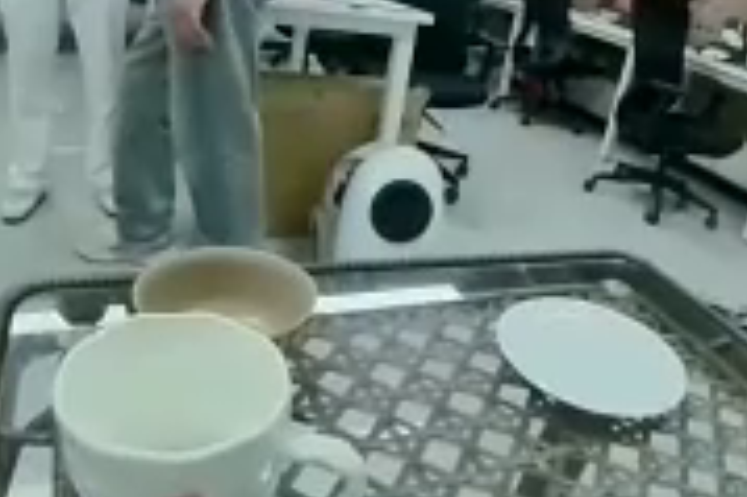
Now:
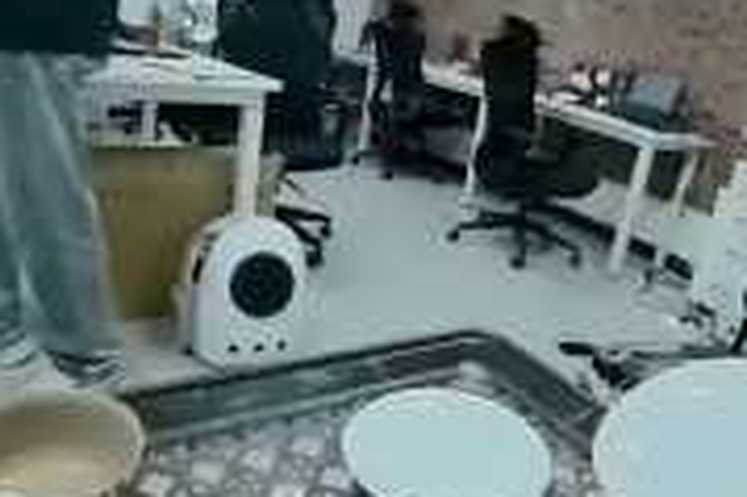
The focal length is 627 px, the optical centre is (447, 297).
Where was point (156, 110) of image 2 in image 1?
[306, 39]
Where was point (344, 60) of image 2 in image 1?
[491, 3]
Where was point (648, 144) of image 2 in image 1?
out of view
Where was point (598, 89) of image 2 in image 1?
out of view
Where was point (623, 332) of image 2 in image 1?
out of view
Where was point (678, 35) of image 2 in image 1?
out of view
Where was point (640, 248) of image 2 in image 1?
out of view
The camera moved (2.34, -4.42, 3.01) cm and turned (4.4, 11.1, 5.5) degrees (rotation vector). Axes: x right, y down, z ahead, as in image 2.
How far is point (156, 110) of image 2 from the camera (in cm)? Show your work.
Match in image 1: (306, 39)
Lens distortion: too large to triangulate
Depth by eye ≈ 261.6 cm
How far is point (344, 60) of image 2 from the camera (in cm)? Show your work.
Match in image 1: (491, 3)
Lens distortion: too large to triangulate
Depth by eye ≈ 478.5 cm
